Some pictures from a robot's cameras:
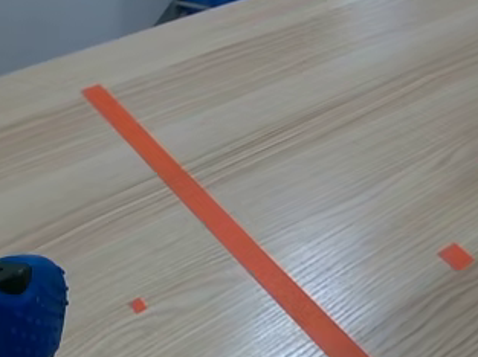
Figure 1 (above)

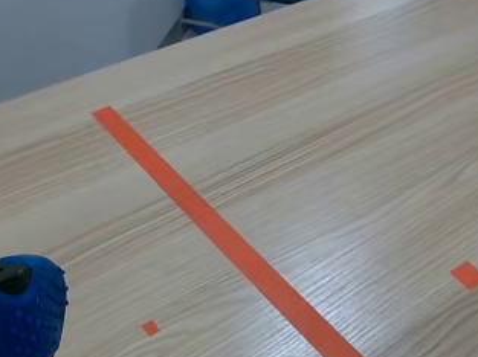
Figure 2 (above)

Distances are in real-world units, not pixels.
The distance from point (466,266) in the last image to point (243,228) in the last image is 0.160 m.
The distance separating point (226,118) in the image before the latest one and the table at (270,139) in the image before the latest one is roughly 0.046 m.
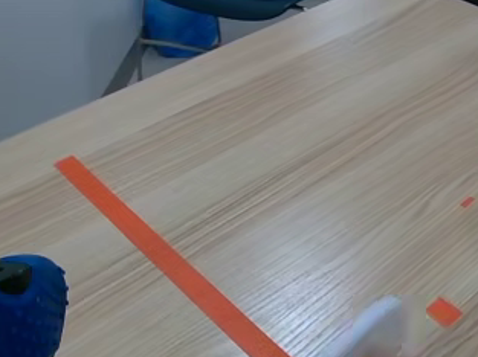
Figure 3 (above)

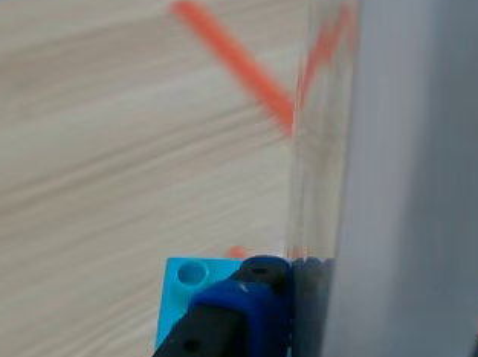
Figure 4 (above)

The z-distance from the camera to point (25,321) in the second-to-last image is 0.099 m.
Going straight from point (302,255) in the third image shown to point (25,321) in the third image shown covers 0.357 m.
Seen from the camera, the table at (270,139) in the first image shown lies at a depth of 0.500 m.
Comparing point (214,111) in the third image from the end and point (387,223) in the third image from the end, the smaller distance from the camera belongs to point (387,223) in the third image from the end.
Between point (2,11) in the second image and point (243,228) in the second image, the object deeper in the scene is point (2,11) in the second image.
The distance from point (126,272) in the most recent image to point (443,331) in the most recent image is 0.231 m.
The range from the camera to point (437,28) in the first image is 0.642 m.
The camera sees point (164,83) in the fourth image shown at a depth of 0.399 m.
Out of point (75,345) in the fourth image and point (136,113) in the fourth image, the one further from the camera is point (136,113) in the fourth image.
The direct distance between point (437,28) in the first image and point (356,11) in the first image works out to 0.087 m.
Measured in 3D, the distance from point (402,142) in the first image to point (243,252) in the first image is 0.180 m.
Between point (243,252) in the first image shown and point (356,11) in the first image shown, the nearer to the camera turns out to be point (243,252) in the first image shown.
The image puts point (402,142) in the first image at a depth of 0.499 m.
